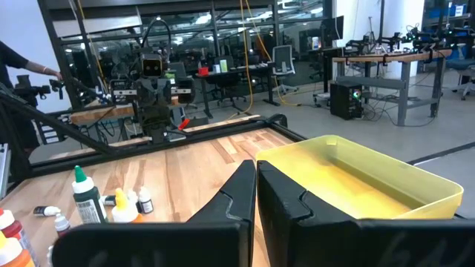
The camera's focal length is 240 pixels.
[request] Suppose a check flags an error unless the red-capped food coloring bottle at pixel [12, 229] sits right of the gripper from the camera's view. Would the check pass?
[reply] No
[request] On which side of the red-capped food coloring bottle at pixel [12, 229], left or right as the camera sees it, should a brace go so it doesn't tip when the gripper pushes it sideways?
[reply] Left
